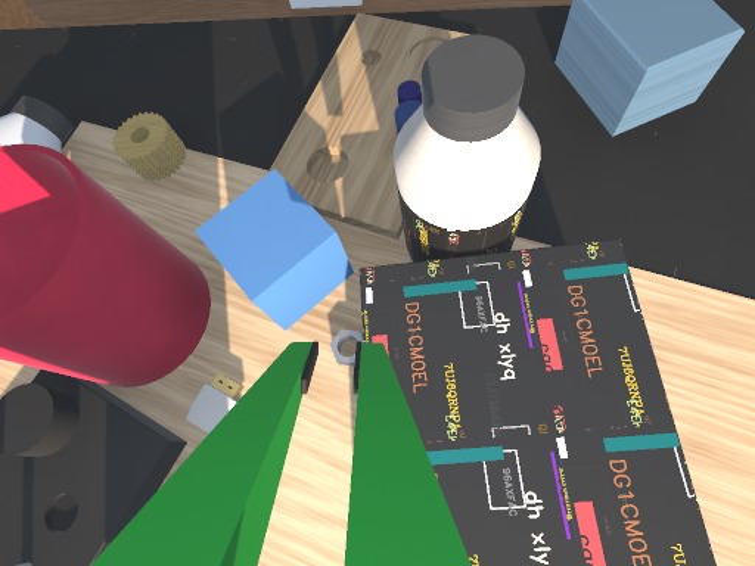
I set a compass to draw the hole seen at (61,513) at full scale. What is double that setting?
1.6 centimetres
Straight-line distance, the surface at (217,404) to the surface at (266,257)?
7.8 centimetres
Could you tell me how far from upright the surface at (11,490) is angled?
90 deg
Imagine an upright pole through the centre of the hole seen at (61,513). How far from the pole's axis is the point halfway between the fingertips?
14.8 centimetres
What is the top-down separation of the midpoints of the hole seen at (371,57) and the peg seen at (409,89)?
4.5 centimetres
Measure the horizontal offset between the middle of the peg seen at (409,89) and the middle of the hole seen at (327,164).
6.4 centimetres
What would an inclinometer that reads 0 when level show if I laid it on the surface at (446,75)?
0 deg
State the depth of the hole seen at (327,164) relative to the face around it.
0.8 centimetres
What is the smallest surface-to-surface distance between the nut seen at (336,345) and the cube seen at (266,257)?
2.3 centimetres
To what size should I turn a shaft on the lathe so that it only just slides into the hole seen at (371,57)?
1.3 centimetres
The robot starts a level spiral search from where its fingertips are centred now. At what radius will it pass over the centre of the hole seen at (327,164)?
12.8 centimetres
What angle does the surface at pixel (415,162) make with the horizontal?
60 deg
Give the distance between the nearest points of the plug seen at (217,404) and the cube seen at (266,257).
3.4 centimetres
